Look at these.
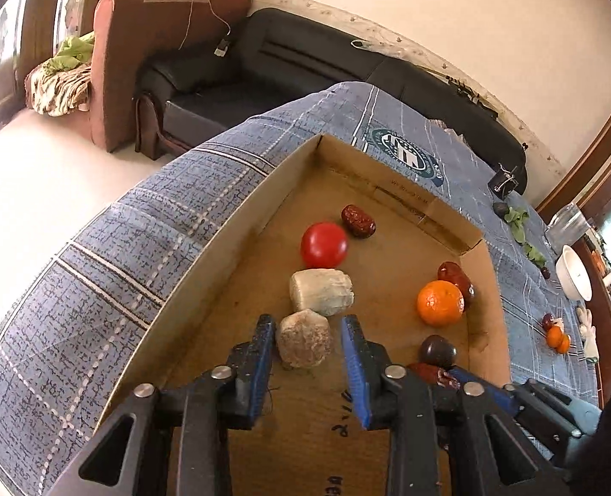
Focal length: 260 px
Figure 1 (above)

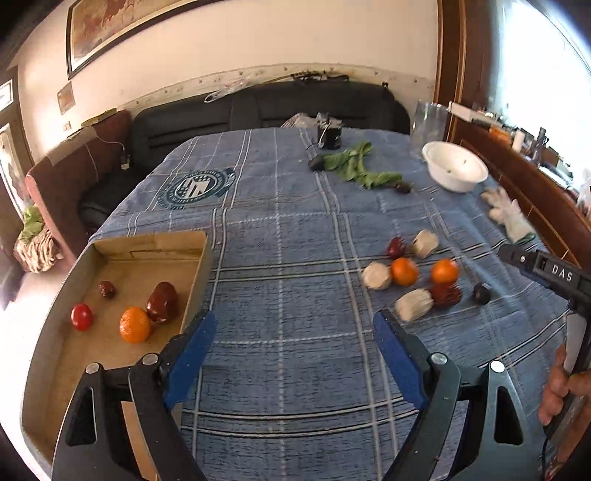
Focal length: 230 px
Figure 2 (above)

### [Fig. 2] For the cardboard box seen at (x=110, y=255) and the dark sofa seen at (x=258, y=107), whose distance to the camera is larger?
The dark sofa.

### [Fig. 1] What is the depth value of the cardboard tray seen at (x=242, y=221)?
Approximately 0.14 m.

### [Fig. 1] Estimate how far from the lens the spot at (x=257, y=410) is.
Approximately 0.07 m.

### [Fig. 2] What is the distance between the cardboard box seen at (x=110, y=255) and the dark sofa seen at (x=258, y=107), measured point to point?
Approximately 1.18 m.

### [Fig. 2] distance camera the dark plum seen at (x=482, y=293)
Approximately 0.19 m.

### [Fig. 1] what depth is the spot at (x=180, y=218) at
Approximately 0.15 m.

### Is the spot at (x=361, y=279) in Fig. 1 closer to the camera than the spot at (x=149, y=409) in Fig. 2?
No.

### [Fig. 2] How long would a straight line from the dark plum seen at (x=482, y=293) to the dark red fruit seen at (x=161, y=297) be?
Approximately 0.34 m.

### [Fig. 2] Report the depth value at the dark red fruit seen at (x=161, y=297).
Approximately 0.19 m.

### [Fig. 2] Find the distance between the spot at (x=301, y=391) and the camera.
Approximately 0.16 m.

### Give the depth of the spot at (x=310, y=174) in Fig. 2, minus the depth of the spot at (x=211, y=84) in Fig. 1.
-0.65 m.

